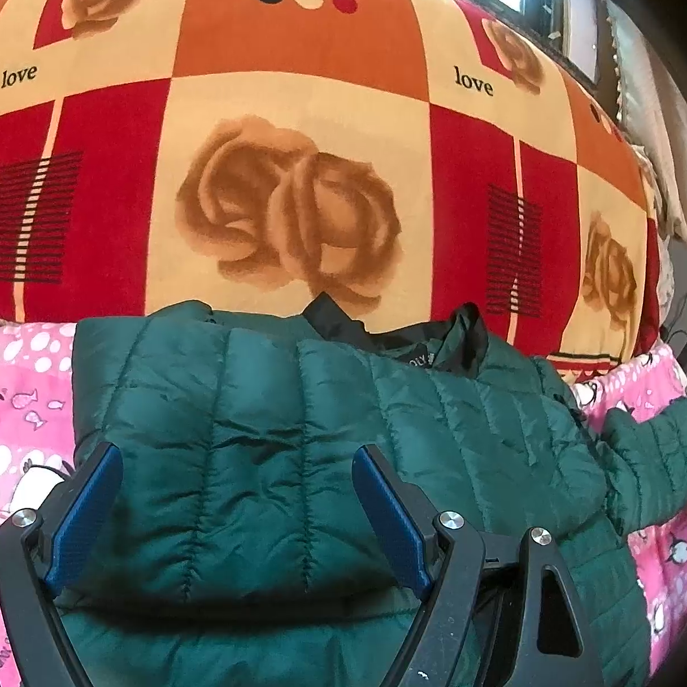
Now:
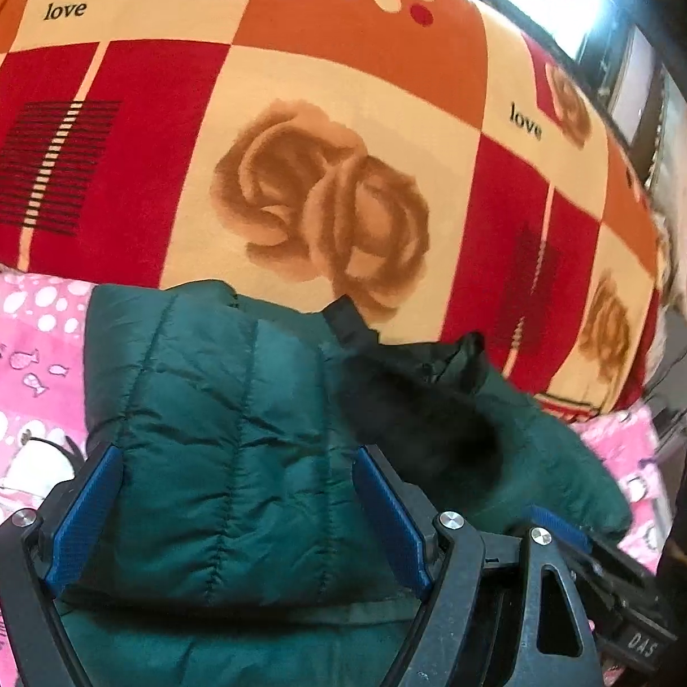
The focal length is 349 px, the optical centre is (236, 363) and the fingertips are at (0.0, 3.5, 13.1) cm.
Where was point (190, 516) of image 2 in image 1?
[159, 514]
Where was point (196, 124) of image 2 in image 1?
[153, 158]
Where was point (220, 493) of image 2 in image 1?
[191, 492]
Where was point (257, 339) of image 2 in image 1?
[230, 347]
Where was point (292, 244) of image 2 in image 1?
[261, 254]
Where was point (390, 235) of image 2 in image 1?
[357, 225]
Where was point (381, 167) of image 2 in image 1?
[334, 161]
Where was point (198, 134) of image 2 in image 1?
[156, 167]
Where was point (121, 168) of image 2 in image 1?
[92, 213]
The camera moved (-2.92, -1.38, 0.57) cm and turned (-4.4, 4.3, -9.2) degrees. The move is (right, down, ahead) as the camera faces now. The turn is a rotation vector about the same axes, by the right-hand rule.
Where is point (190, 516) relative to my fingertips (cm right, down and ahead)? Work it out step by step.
Match in image 1: (159, 514)
Lens distortion: too large to triangulate
Depth by eye ≈ 11.9 cm
Right of the camera ≈ -1.7 cm
Down from the camera ≈ 5.6 cm
From the fingertips = (right, down, depth) - fingertips = (-1.7, 5.6, 11.9) - (0.0, 3.5, 13.1) = (-1.7, 2.1, -1.2) cm
Is that point where the fingertips would close? no
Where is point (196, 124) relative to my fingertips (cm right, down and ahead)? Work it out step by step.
Match in image 1: (153, 158)
Lens distortion: too large to triangulate
Depth by eye ≈ 24.4 cm
Right of the camera ≈ -3.4 cm
Down from the camera ≈ -20.3 cm
From the fingertips = (right, down, depth) - fingertips = (-3.4, -20.3, 24.4) - (0.0, 3.5, 13.1) = (-3.4, -23.8, 11.3) cm
Is that point where the fingertips would close? no
